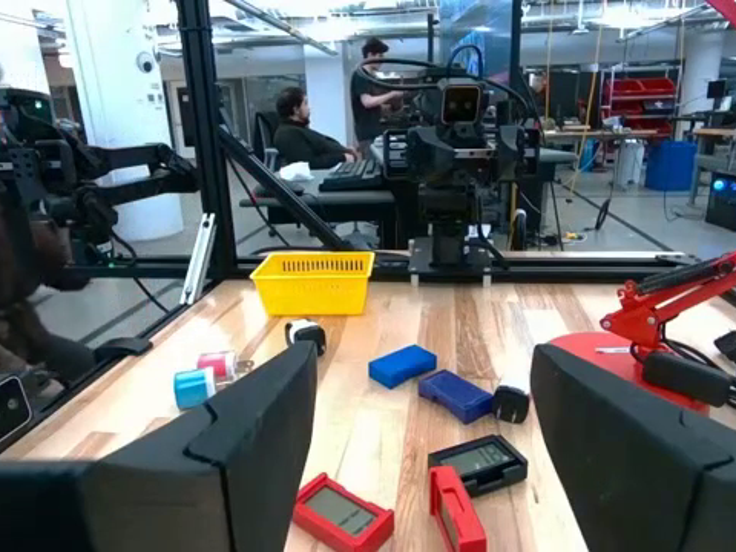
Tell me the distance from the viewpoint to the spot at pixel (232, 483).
6 cm
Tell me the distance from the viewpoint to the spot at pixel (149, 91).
336 cm
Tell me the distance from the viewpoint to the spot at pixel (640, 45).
388 cm
